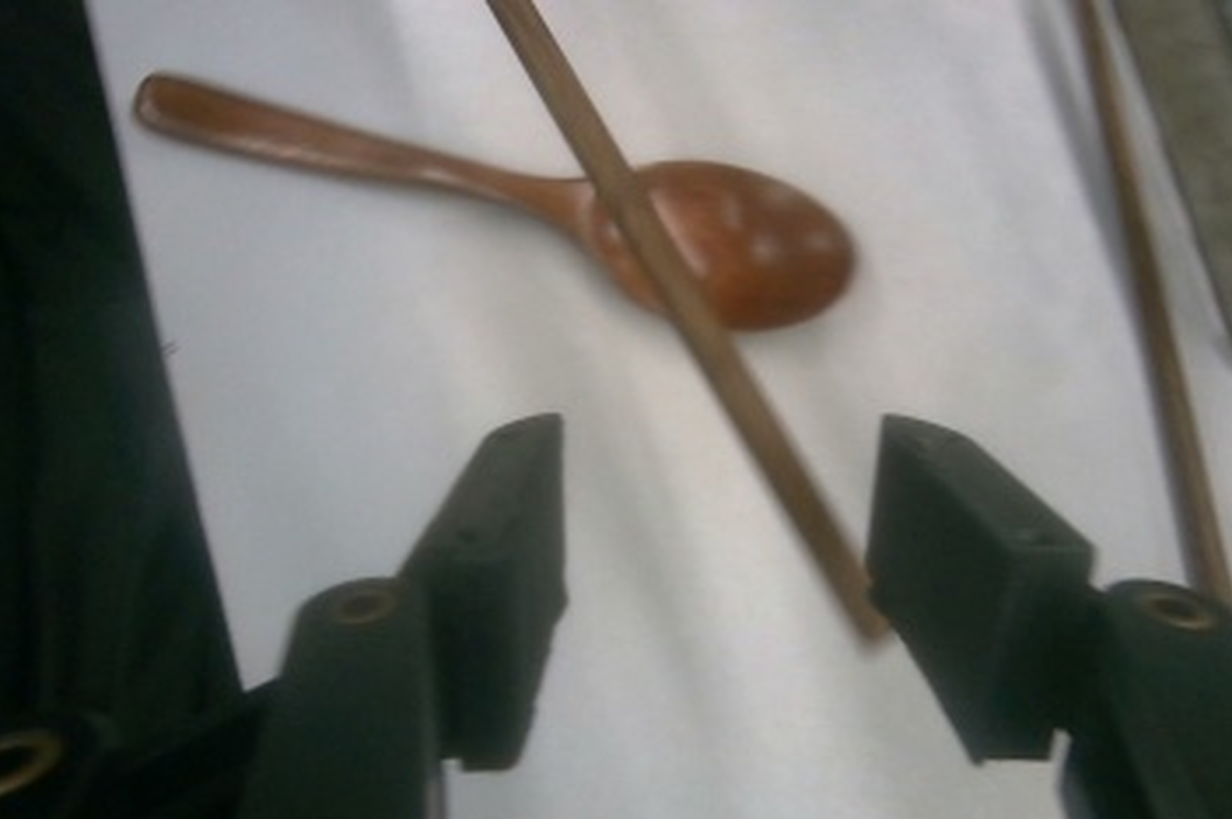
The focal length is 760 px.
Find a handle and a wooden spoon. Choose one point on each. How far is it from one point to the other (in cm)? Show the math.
Handle: at (204, 113), depth ≈ 19.0 cm
Wooden spoon: at (761, 239), depth ≈ 17.8 cm
Offset across the image ≈ 14.2 cm
Depth offset = 19.0 − 17.8 = 1.2 cm
Total distance = √(offset across the image² + depth offset²) = √(14.2² + 1.2²) = 14.3 cm
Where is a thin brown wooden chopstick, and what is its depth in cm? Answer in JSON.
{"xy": [838, 575], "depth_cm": 19.2}
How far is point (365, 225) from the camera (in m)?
0.195
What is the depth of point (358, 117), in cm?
19.7
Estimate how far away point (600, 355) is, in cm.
19.5
